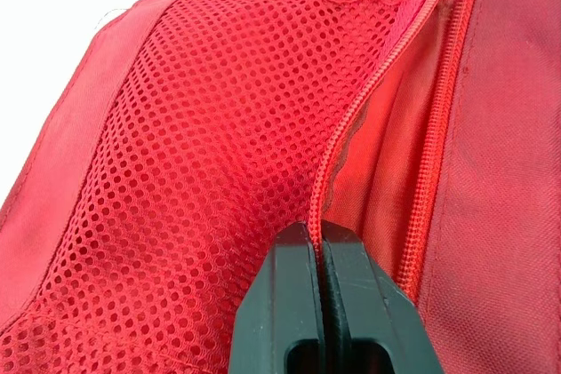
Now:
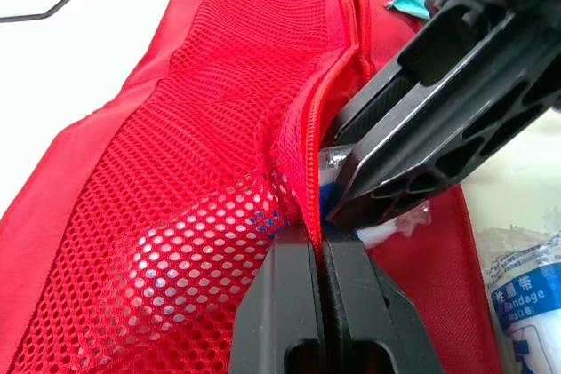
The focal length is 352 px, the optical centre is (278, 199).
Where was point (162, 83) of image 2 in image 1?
out of view
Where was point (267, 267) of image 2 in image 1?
on the gripper
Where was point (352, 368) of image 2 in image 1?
on the gripper
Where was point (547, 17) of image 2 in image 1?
out of view
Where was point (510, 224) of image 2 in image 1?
out of view
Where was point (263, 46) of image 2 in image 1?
out of view
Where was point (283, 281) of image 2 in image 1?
on the gripper
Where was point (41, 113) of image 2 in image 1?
out of view
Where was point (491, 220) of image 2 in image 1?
out of view
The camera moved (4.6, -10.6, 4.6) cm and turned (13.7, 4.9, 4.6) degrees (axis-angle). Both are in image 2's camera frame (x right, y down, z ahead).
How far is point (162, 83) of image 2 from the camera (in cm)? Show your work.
In image 1: out of view, so can't triangulate
Estimated depth ≈ 18.1 cm
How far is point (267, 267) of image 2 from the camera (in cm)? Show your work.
In image 1: it moves with the camera, so can't triangulate
Estimated depth ≈ 7.2 cm
